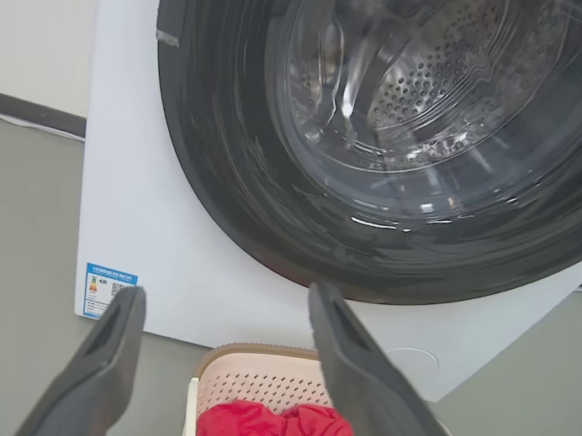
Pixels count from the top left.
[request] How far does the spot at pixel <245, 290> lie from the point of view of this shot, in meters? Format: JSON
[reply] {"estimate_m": 0.538}
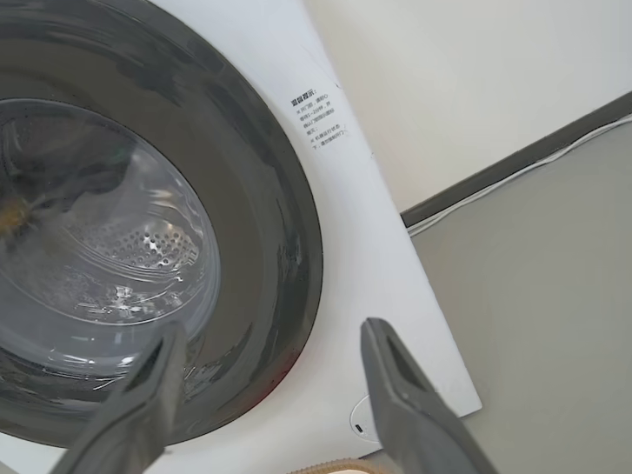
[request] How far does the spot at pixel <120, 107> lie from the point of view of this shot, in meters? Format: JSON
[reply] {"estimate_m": 0.312}
